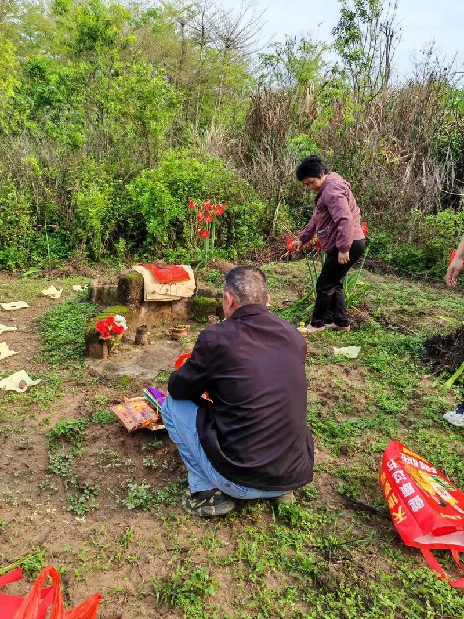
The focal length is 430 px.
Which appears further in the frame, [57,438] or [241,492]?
[57,438]

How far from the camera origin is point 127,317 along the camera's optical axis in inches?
174

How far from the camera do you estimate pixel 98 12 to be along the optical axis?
9.94m

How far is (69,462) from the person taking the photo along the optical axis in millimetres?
2594

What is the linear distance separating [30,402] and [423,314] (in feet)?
14.5

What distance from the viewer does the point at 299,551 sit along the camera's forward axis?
6.70 ft

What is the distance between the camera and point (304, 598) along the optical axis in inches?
71.8

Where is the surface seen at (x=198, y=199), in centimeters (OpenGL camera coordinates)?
(-57, 186, -728)

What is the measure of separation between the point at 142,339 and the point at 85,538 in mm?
2347

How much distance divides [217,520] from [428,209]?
743 cm

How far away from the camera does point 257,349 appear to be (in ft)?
6.59

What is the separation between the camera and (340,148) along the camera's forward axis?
29.0ft

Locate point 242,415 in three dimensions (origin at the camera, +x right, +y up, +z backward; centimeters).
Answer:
(5, -49, -200)

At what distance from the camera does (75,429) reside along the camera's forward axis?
2.87 meters

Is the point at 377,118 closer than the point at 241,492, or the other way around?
the point at 241,492

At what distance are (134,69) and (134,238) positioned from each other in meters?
2.90

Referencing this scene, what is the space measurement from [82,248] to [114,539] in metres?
5.61

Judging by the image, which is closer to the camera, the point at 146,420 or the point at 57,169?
the point at 146,420

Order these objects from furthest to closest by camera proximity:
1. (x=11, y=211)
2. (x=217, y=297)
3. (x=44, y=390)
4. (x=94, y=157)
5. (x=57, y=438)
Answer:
(x=94, y=157)
(x=11, y=211)
(x=217, y=297)
(x=44, y=390)
(x=57, y=438)

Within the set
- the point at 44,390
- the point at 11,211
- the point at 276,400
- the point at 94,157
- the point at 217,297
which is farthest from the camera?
the point at 94,157

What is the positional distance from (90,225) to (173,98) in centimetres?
313

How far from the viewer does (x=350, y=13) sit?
7973 mm

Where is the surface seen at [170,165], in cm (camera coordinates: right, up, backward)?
(-101, 235, -702)
